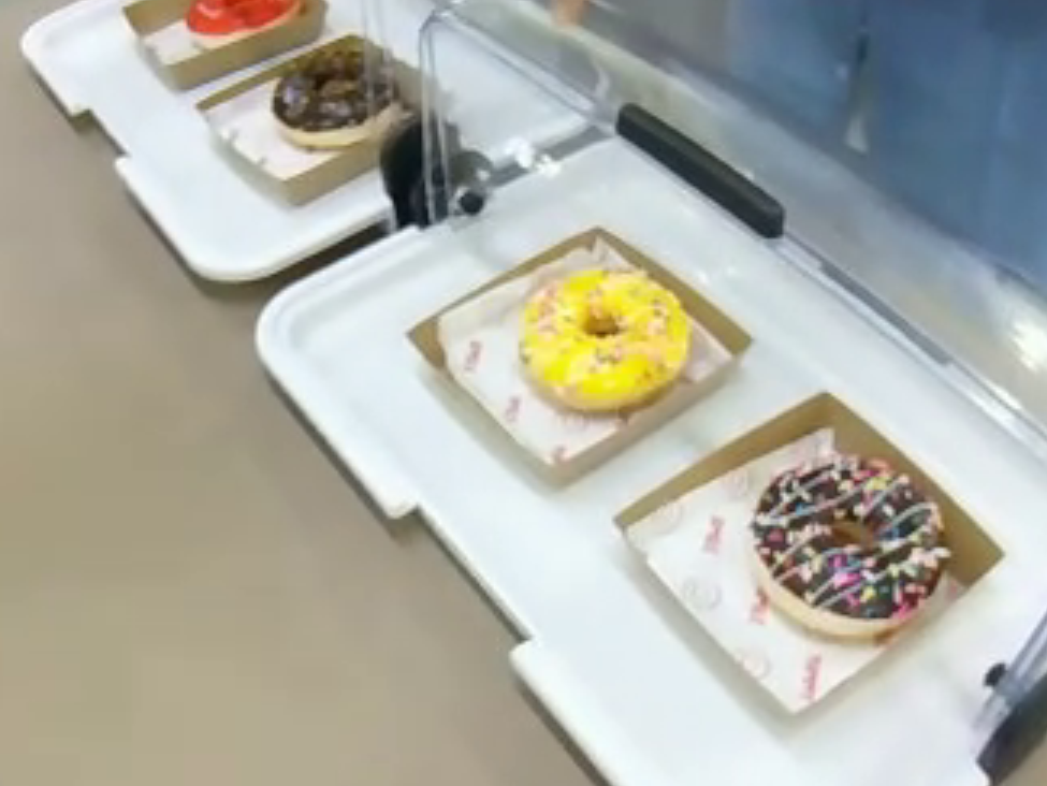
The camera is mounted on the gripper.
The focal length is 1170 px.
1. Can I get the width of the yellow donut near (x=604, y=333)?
89 millimetres
